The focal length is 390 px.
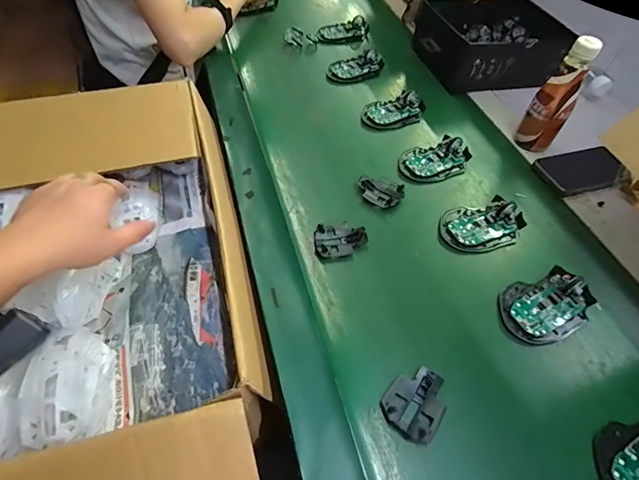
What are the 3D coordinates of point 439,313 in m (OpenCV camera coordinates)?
(0.138, 0.084, 0.450)

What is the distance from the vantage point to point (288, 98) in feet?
2.279

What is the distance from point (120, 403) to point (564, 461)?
1.405 ft

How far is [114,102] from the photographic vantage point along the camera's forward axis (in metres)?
0.592

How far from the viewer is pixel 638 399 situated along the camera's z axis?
38.9 centimetres

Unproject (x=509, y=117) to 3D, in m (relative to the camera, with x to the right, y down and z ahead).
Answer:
(0.329, -0.212, 0.677)

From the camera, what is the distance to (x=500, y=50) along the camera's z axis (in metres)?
0.668

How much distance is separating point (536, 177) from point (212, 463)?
0.584 meters

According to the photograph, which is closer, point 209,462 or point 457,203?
point 209,462

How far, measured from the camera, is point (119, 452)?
328 mm

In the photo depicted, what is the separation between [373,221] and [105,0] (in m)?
0.647

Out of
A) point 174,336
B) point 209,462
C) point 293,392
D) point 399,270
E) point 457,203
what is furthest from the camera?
point 457,203

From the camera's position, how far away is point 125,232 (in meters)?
0.404

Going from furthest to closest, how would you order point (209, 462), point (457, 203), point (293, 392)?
point (457, 203) → point (293, 392) → point (209, 462)

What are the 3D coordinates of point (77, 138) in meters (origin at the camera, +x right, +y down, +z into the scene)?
(-0.362, -0.151, 0.583)

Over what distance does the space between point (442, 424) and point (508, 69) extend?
0.627 m

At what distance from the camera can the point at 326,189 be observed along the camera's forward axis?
1.792 feet

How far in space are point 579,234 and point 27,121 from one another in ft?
2.583

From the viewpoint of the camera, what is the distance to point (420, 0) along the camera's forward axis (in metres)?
0.804

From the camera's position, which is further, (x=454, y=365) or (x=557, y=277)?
(x=557, y=277)

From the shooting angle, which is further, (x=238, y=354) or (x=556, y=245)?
(x=556, y=245)

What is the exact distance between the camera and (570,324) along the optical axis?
0.436m

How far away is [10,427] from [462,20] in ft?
3.122
